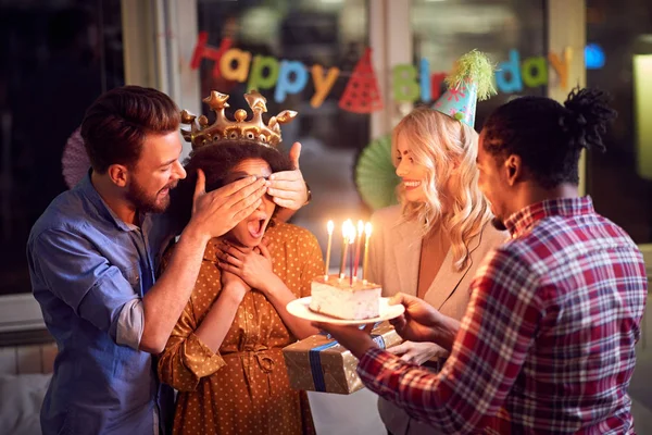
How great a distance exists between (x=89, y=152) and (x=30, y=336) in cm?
197

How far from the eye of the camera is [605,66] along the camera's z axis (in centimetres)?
427

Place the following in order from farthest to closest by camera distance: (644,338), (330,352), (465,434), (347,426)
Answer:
1. (644,338)
2. (347,426)
3. (330,352)
4. (465,434)

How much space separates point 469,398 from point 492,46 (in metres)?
3.01

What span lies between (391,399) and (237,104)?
2616 mm

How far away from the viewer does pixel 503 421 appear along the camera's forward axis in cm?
165

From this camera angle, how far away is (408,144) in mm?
2354

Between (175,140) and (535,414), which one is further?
(175,140)

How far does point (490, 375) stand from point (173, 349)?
3.03ft

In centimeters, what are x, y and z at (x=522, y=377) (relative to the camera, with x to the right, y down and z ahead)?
(41, 33, 161)

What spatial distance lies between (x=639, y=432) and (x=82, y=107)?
3084 millimetres

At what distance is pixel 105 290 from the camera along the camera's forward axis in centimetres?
198

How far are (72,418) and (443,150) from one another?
4.29 ft

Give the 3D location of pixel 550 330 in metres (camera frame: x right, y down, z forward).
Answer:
(0.44, 0.22, 1.53)

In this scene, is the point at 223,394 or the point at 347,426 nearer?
the point at 223,394

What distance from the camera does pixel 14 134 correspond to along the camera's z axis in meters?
4.00

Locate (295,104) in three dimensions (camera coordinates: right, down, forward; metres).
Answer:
(-0.16, -0.59, 4.07)

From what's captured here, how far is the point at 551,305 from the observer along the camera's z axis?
1499 millimetres

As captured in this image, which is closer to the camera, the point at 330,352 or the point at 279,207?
the point at 330,352

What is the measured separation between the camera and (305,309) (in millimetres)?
1837

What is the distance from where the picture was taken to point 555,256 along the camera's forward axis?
1.53 meters

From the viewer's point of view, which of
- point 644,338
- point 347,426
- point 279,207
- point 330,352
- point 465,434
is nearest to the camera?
point 465,434

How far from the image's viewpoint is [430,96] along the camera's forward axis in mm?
4031
